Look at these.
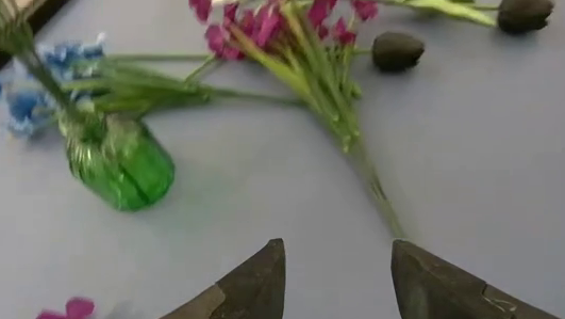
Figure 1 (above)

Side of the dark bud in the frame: right.
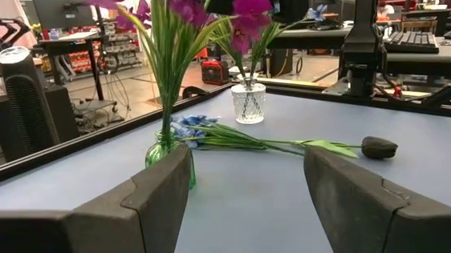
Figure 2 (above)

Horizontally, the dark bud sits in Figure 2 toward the right.
